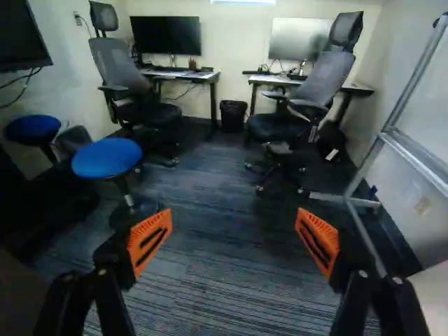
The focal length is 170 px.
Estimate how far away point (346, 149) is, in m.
1.946
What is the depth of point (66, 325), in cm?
7.9
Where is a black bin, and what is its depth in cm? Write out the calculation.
Location: (233, 115)
Edges: (233, 101), (233, 132)
Size in pixels = 132 - 101 = 31 px
True size ≈ 42.6 cm
Depth = focal length · true size / size in pixels = 170 · 42.6 / 31 = 233.6 cm
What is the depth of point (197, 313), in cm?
81.2
